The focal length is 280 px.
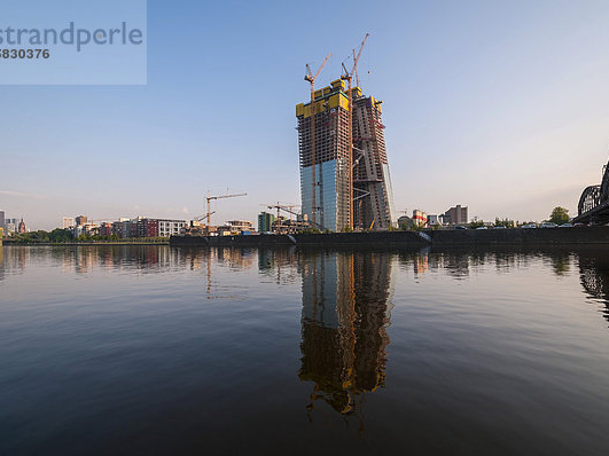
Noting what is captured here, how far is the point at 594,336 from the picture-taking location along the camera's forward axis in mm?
9248

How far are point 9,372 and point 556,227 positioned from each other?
96.8m

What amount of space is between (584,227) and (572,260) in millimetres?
45777

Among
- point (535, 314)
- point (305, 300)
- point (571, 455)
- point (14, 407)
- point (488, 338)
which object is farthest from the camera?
point (305, 300)

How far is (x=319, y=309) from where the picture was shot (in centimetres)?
1395

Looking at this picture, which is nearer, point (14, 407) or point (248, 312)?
point (14, 407)

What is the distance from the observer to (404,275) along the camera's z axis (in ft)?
82.6

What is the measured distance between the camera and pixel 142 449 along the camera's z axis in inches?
183

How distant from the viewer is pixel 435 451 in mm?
4277

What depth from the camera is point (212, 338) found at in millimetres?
10400

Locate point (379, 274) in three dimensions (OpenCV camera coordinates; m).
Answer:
(7.17, 4.45, 26.32)

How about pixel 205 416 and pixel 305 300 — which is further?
pixel 305 300

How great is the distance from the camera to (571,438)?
4463mm

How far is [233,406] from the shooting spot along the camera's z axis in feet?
19.2

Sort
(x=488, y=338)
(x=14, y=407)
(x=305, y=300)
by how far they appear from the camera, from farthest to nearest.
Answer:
(x=305, y=300)
(x=488, y=338)
(x=14, y=407)

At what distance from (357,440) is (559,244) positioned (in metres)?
87.9

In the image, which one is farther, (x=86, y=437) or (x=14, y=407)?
(x=14, y=407)

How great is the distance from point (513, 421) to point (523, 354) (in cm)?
401

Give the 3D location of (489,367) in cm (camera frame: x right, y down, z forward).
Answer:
(492, 371, 721)

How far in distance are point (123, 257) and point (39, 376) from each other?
65028mm

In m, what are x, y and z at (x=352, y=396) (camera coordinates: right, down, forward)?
(1.07, 3.69, 6.06)

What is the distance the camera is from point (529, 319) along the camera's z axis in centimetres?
1148

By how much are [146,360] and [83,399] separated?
217cm
